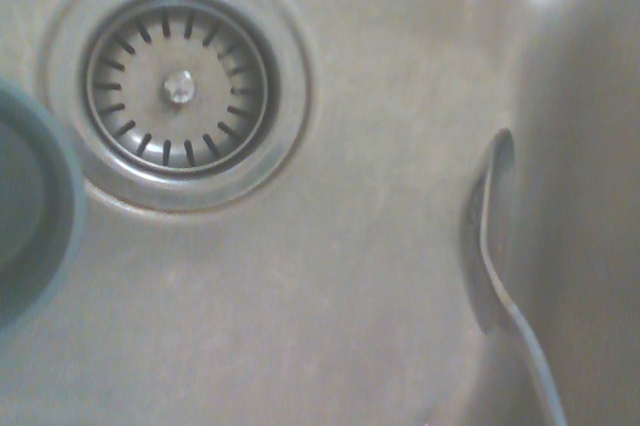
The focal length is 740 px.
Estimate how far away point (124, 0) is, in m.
0.32
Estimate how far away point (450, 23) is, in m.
0.36
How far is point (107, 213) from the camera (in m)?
0.31
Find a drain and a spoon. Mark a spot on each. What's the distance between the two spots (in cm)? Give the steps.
Drain: at (177, 86), depth ~ 33.7 cm
Spoon: at (501, 171), depth ~ 36.3 cm
Gap in the image plane ~ 15.6 cm
Depth gap = 36.3 - 33.7 = 2.6 cm
Distance = sqrt(gap in the image plane**2 + depth gap**2) = sqrt(15.6**2 + 2.6**2) = 15.8 cm
